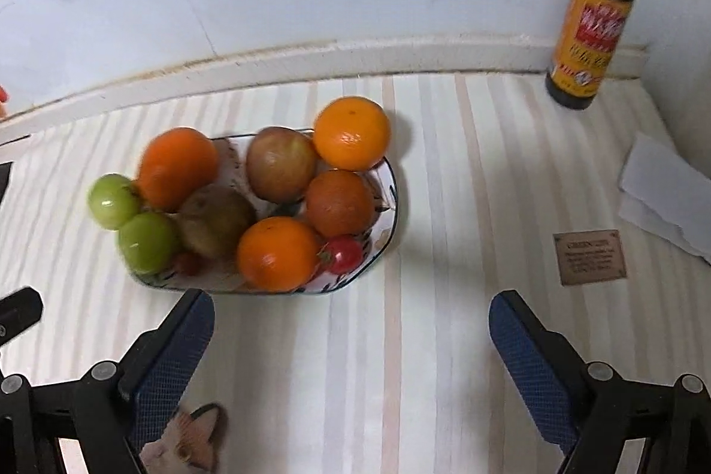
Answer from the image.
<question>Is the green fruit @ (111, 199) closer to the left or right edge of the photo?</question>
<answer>Left.</answer>
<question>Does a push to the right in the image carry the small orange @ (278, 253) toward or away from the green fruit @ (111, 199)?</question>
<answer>Away from.</answer>
